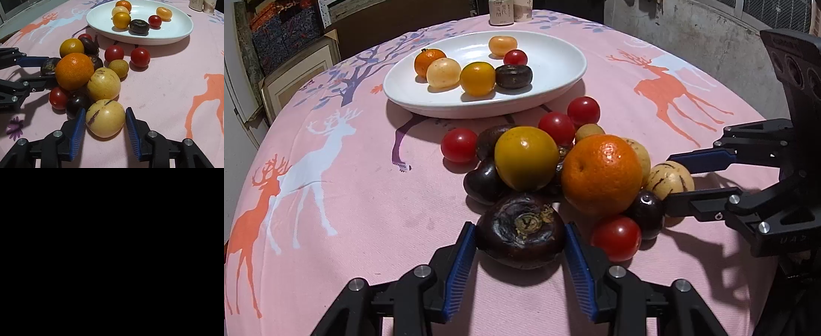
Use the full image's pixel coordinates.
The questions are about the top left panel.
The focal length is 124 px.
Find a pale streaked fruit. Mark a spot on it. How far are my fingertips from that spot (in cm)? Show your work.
Where the fingertips would meet: at (106, 113), depth ≈ 12.9 cm
Pale streaked fruit: at (104, 118), depth ≈ 10.8 cm
Ahead = object depth - fingertip depth = 10.8 - 12.9 = -2.1 cm
Right of the fingertips ≈ -0.2 cm
Down from the fingertips ≈ -0.1 cm
Straight-line distance = sqrt(ahead^2 + right^2 + down^2) = sqrt((-2.1)^2 + (-0.2)^2 + (-0.1)^2) = 2.1 cm
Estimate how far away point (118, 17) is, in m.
0.24
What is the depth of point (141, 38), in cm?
18.0
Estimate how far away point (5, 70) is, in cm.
22.6
